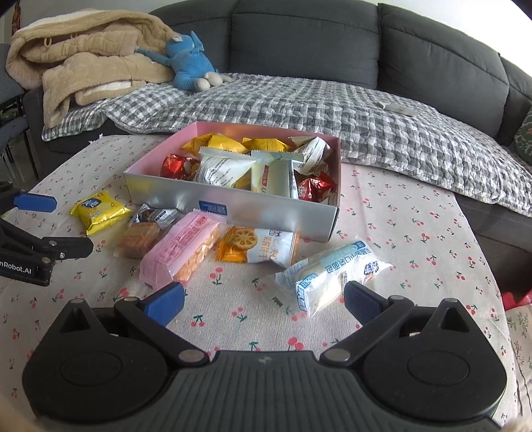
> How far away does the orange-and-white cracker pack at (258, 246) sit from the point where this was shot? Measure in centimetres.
~22 cm
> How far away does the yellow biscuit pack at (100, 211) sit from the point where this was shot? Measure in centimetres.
~24 cm
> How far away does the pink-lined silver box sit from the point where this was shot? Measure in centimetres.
~24 cm
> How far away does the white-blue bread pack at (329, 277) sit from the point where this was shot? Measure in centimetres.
~19 cm
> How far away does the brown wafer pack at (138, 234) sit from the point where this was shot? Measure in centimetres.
~22 cm
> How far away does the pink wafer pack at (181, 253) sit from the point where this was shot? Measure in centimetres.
~19 cm
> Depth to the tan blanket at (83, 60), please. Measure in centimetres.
~51 cm
